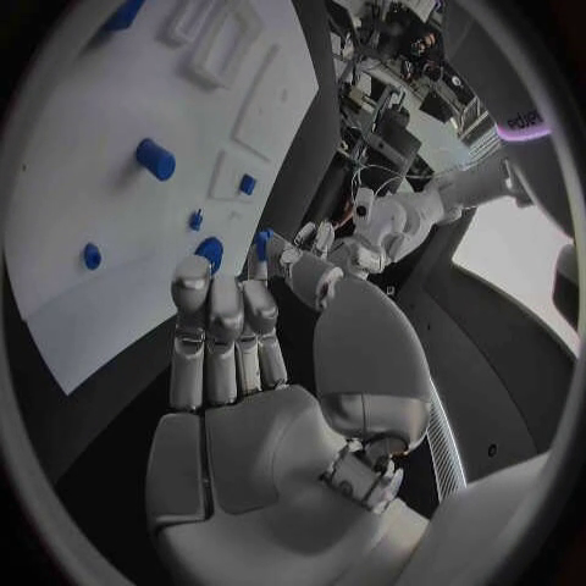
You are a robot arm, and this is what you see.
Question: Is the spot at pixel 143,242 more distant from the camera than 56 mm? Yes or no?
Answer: yes

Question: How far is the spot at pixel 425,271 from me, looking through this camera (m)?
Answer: 2.724

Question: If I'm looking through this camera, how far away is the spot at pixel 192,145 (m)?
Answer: 0.120

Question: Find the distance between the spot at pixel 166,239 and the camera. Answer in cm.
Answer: 15.2

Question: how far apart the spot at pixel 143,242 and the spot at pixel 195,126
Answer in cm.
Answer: 10.3

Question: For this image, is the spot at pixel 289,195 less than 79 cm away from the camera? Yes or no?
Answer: yes

